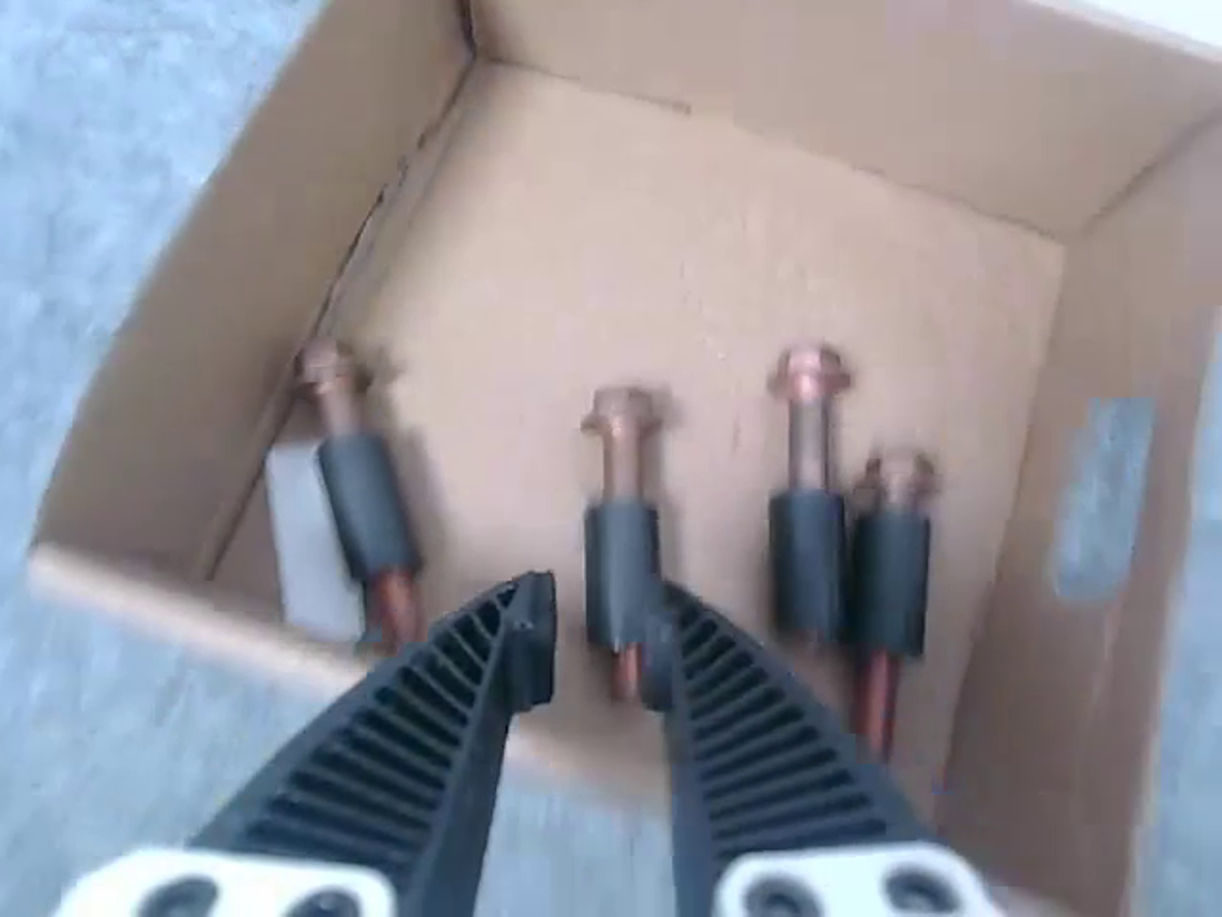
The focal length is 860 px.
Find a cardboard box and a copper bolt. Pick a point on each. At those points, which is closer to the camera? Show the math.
Cardboard box: pixel (541, 201), depth ≈ 23.8 cm
Copper bolt: pixel (808, 377), depth ≈ 21.3 cm
Compare the depths: 21.3 < 23.8
Closer: copper bolt
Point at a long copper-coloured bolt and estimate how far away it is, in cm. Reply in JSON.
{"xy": [621, 419], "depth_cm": 21.0}
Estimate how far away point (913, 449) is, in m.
0.23
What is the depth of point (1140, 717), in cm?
15.3
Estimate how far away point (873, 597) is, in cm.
20.1
